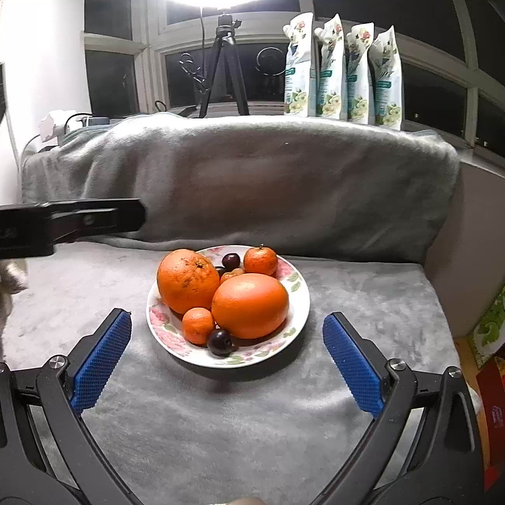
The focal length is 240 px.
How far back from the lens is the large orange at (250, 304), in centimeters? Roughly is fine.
approximately 21 cm

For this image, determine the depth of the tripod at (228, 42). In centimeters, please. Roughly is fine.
approximately 29 cm

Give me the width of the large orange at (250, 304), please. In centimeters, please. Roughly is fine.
approximately 7 cm

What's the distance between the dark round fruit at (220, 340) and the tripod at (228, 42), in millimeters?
approximately 422 mm

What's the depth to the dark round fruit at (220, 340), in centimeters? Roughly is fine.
approximately 20 cm

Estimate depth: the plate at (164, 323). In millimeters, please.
approximately 239 mm

